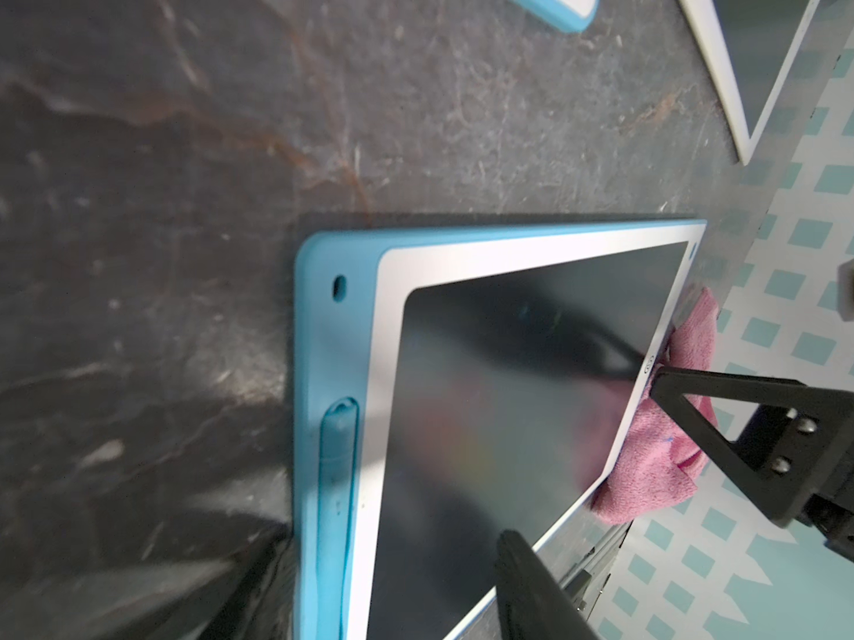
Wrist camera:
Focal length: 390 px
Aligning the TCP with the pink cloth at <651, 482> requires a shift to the right.
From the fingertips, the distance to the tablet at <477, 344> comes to 58 millimeters.
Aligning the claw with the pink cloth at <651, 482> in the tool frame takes 204 millimeters right and 141 millimeters down.
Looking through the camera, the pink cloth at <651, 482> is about 303 millimeters away.
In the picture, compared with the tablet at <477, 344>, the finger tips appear lower.
